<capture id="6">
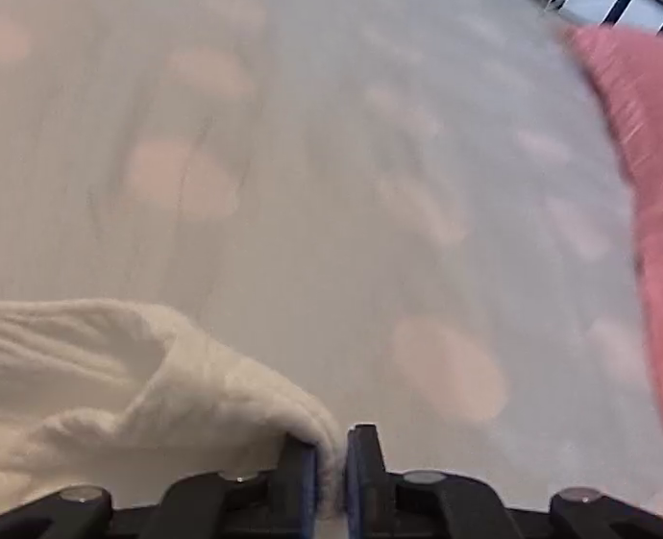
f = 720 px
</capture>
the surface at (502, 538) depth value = 78 mm.
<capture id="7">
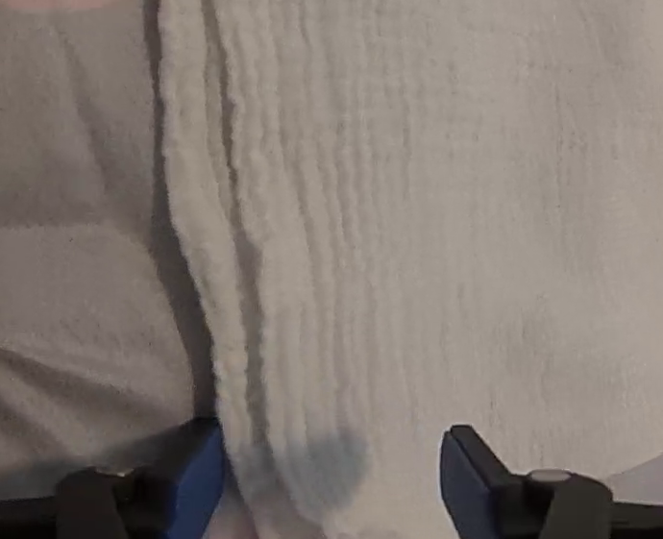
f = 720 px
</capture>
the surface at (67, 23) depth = 125 mm.
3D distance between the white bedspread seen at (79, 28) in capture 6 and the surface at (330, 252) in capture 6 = 245 mm.
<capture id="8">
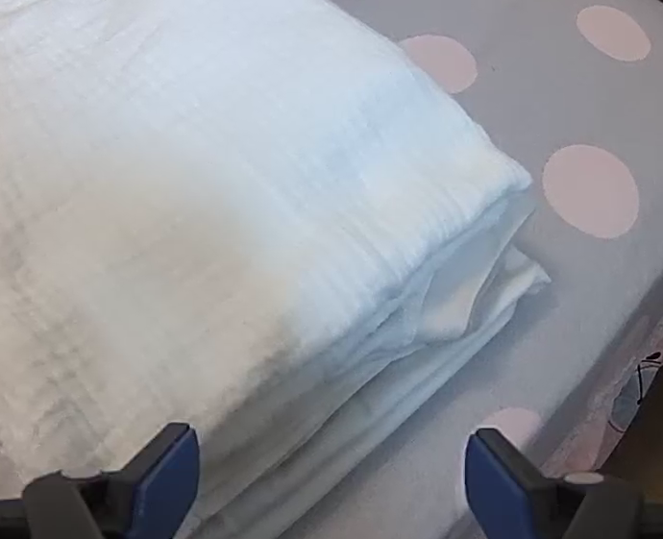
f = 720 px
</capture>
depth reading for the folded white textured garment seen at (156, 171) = 266 mm.
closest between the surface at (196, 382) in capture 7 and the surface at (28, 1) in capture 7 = The surface at (28, 1) in capture 7.
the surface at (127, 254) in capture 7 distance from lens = 141 mm.
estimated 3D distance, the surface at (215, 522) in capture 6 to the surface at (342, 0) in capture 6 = 730 mm.
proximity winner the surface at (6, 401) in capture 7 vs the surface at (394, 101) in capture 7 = The surface at (6, 401) in capture 7.
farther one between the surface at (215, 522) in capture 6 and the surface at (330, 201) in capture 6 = The surface at (330, 201) in capture 6.
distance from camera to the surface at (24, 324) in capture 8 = 223 mm.
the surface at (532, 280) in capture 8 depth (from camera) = 349 mm.
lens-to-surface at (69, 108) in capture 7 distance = 128 mm.
